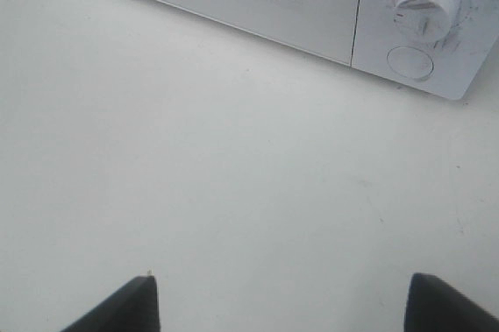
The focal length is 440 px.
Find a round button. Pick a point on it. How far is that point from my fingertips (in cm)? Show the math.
Where the fingertips would meet: at (281, 307), depth ≈ 12.0 cm
Round button: at (412, 63), depth ≈ 33.7 cm
Forward = object depth - fingertip depth = 33.7 - 12.0 = 21.7 cm
Right of the fingertips ≈ 10.1 cm
Down from the fingertips ≈ -13.1 cm
Distance = √(forward² + right² + down²) = √(21.7² + 10.1² + (-13.1)²) = 27.3 cm
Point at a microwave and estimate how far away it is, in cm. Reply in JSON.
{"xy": [430, 45], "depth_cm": 31.2}
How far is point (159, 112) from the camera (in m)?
0.399
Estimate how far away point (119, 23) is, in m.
0.437
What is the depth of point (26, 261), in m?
0.361
